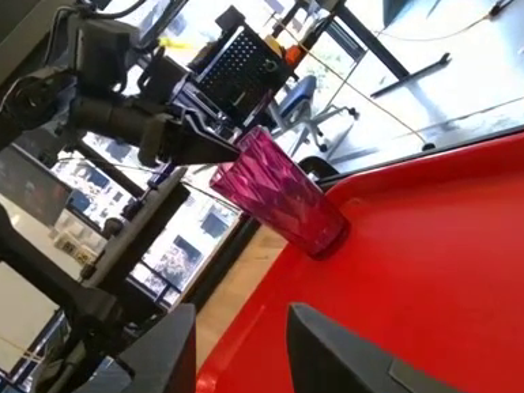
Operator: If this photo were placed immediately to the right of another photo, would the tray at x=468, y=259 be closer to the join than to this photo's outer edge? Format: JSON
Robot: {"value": "no"}
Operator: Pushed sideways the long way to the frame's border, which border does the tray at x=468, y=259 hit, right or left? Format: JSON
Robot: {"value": "left"}
